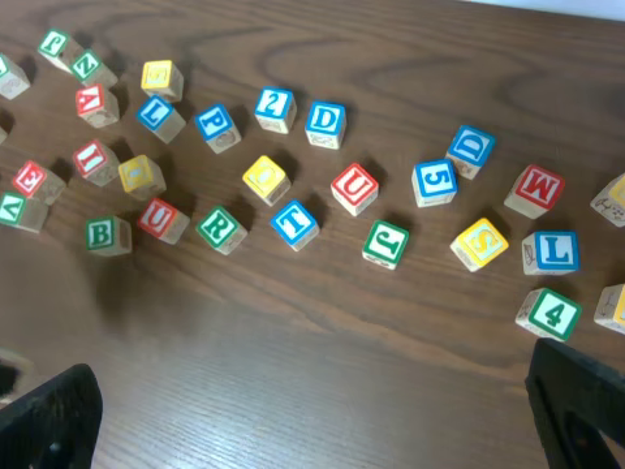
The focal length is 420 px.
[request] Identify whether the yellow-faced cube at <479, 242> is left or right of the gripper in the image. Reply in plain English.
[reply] To grasp the yellow-faced cube at <479, 242>, the jaws have to slide right.
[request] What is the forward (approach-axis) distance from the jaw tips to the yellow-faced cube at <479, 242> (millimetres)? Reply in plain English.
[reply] Only counting the approach direction, the yellow-faced cube at <479, 242> is forward of the fingertip plane by 229 millimeters.
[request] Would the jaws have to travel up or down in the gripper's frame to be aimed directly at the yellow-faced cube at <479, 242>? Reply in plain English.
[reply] In the end effector's frame, the vertical direction toward the yellow-faced cube at <479, 242> is down.
